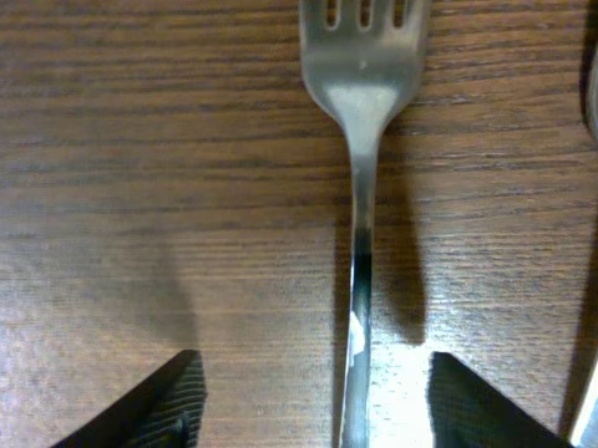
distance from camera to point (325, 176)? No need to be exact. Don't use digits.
Nine centimetres
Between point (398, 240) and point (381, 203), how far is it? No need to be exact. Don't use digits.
One centimetre
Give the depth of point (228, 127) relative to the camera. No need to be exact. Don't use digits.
Nine centimetres
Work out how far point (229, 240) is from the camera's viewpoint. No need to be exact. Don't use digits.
Nine centimetres
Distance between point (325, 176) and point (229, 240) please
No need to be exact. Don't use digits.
Three centimetres
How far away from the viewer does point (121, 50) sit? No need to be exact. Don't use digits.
Eight centimetres
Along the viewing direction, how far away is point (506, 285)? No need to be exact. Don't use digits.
Ten centimetres
